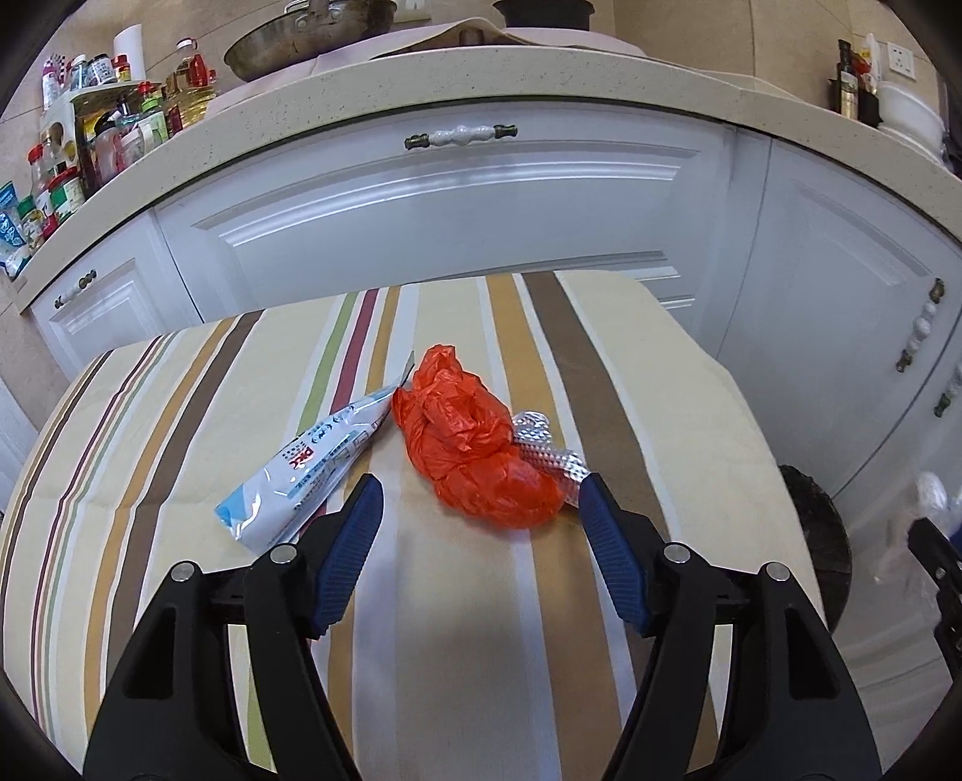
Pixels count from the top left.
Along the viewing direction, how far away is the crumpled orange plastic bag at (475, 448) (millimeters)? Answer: Somewhere near 135 mm.
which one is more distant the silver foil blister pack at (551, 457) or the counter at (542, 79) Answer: It would be the counter.
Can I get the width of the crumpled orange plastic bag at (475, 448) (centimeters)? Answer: Something like 4.4 cm.
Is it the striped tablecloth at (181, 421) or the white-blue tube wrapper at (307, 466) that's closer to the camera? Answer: Closer: the white-blue tube wrapper
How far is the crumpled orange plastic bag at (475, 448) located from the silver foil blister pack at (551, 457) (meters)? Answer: Approximately 0.030 m.
